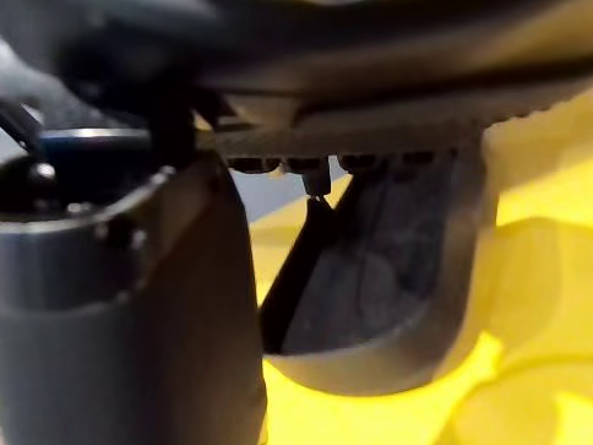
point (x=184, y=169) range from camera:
2.0 in
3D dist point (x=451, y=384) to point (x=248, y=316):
3.8 in
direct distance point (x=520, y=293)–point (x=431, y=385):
2.1 in
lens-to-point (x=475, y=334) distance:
5.5 in
